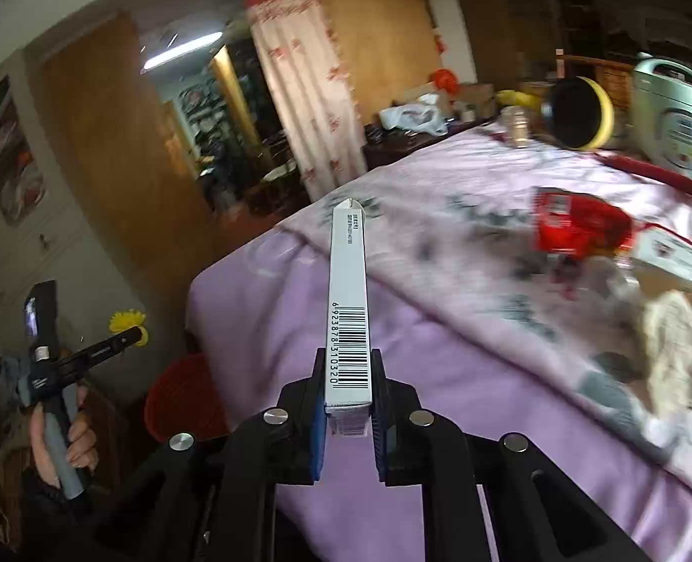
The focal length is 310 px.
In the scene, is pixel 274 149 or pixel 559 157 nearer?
pixel 559 157

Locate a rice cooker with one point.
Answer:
(672, 115)

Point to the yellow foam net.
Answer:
(128,322)

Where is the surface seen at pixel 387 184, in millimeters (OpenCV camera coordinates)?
(60, -141, 430)

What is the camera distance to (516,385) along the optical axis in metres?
0.175

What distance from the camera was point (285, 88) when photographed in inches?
59.50

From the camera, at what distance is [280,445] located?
0.071m

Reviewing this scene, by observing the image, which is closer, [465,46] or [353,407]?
[353,407]

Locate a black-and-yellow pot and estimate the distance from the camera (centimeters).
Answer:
(579, 112), 38.7 centimeters

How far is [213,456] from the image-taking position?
66 mm

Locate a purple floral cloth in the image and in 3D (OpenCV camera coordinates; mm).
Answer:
(472, 320), at (96, 30, 220)

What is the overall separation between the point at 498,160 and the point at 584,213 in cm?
28.7

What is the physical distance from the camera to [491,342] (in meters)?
0.201

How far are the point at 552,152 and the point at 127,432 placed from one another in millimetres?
1858

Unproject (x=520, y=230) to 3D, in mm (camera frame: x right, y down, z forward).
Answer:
(187, -54, 290)

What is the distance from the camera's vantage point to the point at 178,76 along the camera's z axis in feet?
10.343

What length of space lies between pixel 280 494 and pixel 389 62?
2.415 meters

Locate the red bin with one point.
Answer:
(183, 401)

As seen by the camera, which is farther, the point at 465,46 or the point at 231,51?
the point at 231,51

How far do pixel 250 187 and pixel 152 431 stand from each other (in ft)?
11.401

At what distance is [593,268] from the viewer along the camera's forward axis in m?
0.218

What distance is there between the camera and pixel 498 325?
210 mm

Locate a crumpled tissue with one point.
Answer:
(684, 341)
